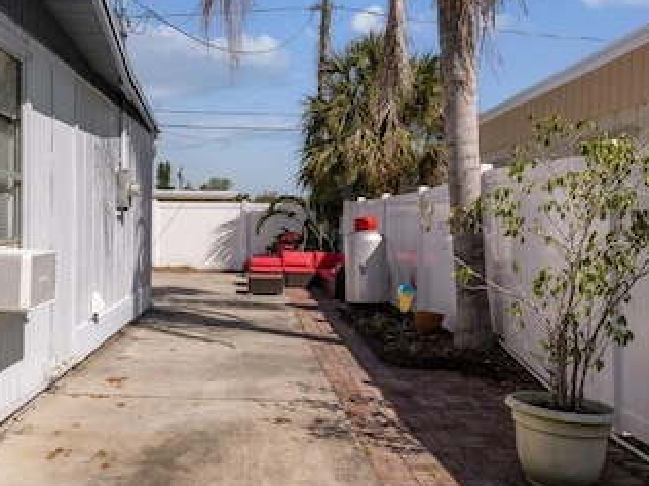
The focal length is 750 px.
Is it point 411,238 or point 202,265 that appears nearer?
point 411,238

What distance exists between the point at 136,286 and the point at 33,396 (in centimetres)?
480

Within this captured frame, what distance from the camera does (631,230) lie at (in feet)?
14.5

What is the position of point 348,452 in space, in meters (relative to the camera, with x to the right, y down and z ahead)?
(0.13, 1.31, 4.76)

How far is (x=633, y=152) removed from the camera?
423cm

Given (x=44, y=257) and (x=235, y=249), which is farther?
(x=235, y=249)

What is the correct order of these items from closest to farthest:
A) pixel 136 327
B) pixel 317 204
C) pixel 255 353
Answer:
pixel 255 353 → pixel 136 327 → pixel 317 204

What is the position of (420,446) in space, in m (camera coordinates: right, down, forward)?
(0.60, 1.31, 4.95)

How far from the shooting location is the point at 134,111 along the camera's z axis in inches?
399

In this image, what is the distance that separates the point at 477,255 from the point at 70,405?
165 inches

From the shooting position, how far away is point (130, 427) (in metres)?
5.08

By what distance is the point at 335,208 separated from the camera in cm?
1734

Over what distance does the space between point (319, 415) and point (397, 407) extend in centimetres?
69

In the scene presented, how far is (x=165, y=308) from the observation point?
1186 cm

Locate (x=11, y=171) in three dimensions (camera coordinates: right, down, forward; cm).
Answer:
(-227, -52, 519)

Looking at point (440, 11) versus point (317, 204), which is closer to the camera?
point (440, 11)

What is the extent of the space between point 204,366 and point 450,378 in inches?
92.1

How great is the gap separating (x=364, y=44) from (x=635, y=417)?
12.7 meters

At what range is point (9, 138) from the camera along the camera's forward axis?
204 inches

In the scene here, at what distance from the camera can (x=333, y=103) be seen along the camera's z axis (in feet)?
52.8

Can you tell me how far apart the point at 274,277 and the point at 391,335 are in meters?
5.19

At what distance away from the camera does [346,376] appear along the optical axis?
706 cm

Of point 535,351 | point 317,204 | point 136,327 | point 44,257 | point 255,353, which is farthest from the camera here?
point 317,204
